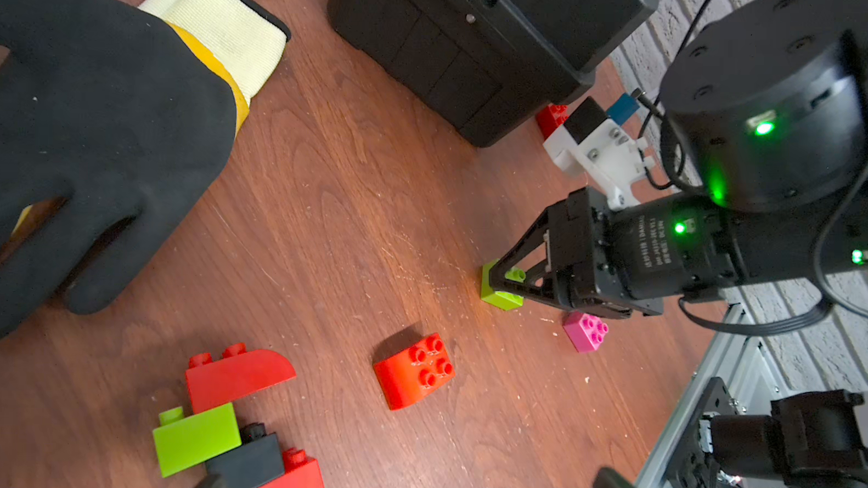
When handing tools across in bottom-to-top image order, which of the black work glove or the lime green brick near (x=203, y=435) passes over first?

The lime green brick

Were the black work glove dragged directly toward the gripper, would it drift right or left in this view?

Right

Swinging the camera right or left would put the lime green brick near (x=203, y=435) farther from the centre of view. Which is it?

Right

